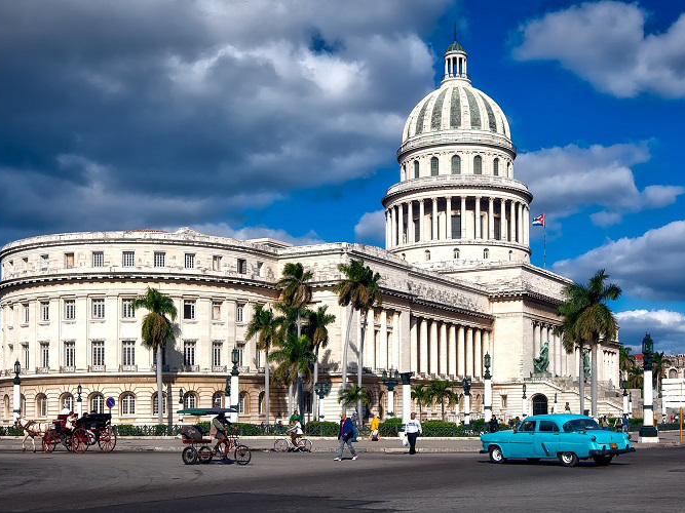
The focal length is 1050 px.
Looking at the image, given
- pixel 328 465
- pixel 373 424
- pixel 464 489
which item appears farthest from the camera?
pixel 373 424

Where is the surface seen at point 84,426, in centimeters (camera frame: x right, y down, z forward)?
(-1098, 726, 4554)

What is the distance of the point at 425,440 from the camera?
197ft

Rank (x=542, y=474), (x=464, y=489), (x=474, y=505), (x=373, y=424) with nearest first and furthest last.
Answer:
(x=474, y=505), (x=464, y=489), (x=542, y=474), (x=373, y=424)

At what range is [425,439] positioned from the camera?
61.2 meters

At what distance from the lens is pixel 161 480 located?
28.4 meters

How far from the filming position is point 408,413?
61.4m

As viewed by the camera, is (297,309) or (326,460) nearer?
(326,460)

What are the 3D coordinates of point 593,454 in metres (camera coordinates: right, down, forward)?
(8.01, 6.33, 33.38)

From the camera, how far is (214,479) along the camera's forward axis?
28711 mm

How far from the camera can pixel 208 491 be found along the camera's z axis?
24.7 metres

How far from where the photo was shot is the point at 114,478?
29092 mm

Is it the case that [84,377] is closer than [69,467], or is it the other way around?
[69,467]

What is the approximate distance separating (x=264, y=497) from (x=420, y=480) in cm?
613

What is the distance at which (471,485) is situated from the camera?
1021 inches

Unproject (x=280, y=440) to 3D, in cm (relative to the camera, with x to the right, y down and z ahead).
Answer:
(-300, 899, 5157)

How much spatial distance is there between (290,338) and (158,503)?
52.4m

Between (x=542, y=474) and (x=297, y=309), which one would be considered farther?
(x=297, y=309)

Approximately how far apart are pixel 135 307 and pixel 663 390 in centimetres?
3865

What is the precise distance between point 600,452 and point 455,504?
13777 mm

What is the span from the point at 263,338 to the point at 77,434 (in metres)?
34.3

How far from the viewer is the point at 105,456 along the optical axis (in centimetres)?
4246

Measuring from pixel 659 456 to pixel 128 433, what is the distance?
122ft
